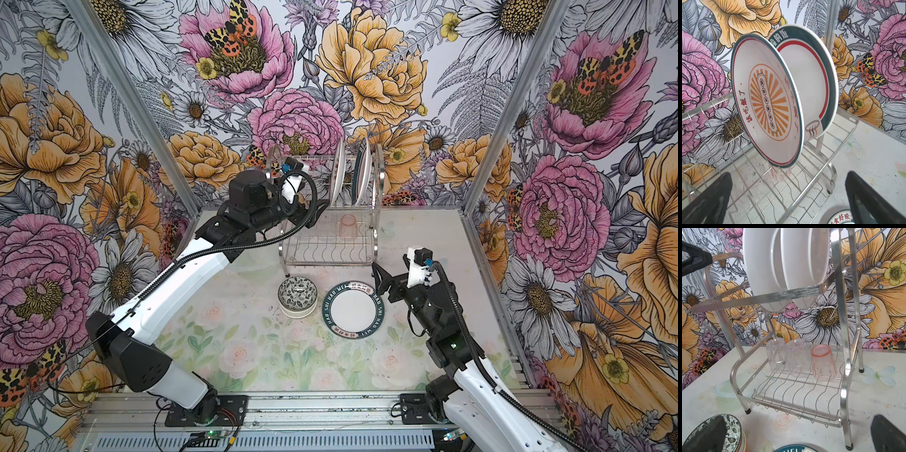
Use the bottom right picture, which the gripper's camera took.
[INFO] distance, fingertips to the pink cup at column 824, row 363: 12.6 inches.
